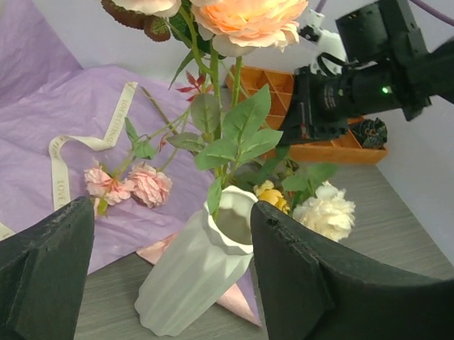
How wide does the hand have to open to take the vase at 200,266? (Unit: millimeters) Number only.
71
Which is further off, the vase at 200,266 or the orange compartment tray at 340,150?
orange compartment tray
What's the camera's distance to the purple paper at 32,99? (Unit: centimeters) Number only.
66.0
